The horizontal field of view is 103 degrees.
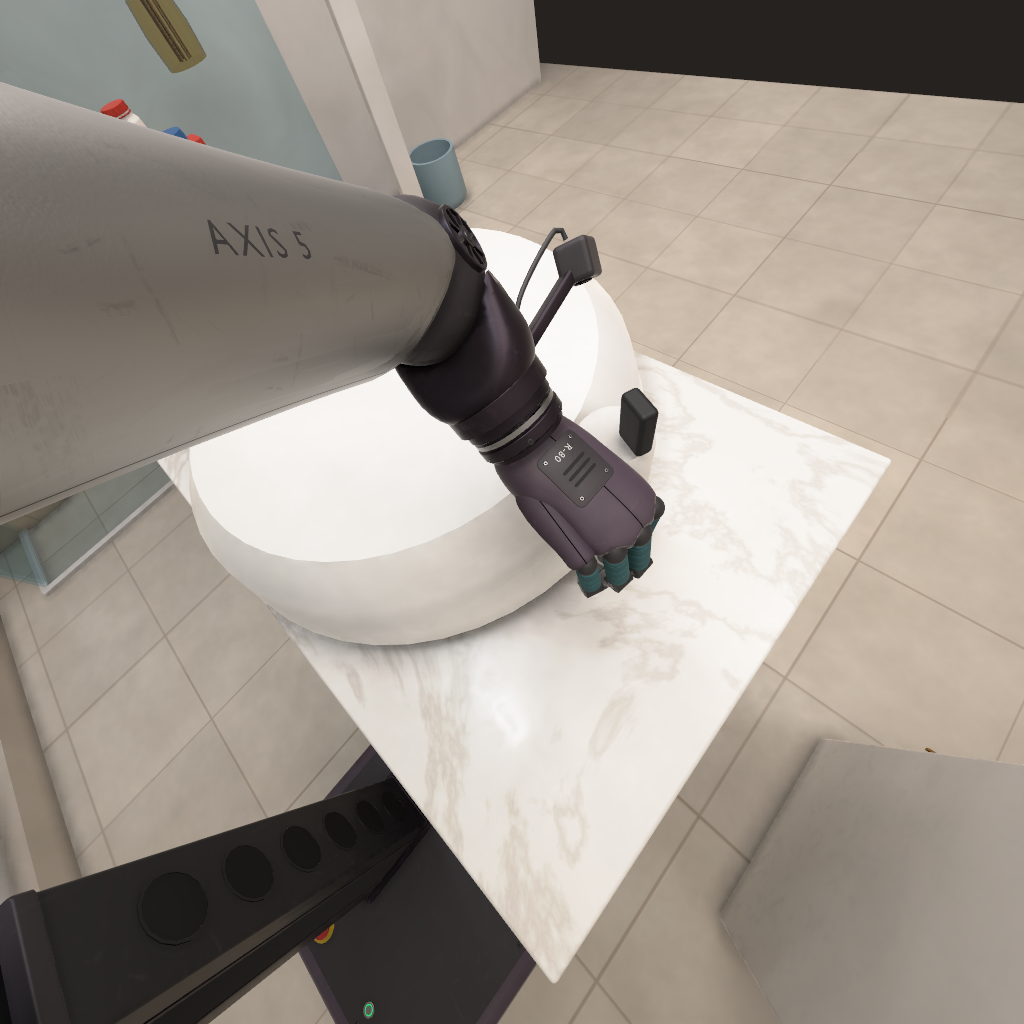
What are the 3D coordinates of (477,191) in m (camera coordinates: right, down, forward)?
(-0.202, -1.872, 2.362)

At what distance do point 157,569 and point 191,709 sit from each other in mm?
618

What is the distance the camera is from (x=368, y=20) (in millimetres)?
1990

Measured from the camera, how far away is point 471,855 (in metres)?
0.380

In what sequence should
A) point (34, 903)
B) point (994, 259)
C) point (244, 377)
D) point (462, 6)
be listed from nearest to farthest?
point (244, 377) → point (34, 903) → point (994, 259) → point (462, 6)

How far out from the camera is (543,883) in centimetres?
36.1

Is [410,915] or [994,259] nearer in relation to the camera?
[410,915]

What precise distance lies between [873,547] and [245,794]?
1.925m

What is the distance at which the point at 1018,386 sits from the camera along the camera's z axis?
4.093 feet

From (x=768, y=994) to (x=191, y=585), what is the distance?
1.909m

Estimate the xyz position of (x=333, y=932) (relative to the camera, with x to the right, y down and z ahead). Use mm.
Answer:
(-348, 820, 788)

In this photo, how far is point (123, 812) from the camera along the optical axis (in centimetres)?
121.8

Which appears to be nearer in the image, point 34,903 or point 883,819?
point 34,903

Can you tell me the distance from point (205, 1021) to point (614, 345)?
2.909 feet

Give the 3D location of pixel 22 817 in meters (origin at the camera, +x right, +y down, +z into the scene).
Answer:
(-1.421, 0.887, 1.174)

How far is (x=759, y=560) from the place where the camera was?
443 mm

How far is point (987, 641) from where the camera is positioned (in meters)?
0.991

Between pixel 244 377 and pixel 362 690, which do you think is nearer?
pixel 244 377

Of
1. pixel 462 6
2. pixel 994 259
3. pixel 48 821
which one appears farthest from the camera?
pixel 462 6

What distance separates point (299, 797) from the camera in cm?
114.1

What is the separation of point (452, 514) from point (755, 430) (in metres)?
0.401

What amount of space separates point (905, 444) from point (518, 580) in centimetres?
147.8

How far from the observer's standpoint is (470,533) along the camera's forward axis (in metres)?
0.378
